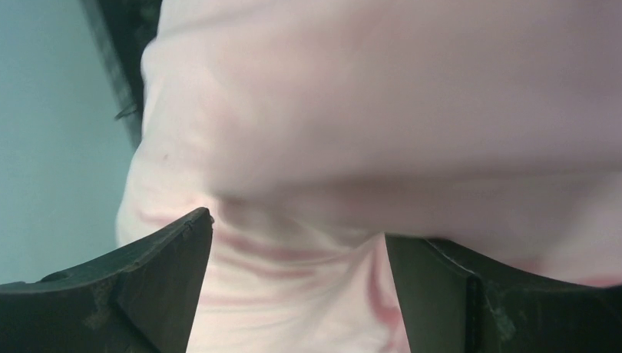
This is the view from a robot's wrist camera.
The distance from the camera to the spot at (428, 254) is 3.9 inches.
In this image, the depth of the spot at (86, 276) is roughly 2.9 inches.
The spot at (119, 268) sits 3.1 inches from the camera.
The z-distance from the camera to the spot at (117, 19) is 19.8 inches.
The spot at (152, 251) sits 3.7 inches from the camera.
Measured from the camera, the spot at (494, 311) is 2.6 inches away.
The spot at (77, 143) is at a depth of 25.5 inches.
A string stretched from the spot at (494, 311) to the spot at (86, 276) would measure 3.5 inches.
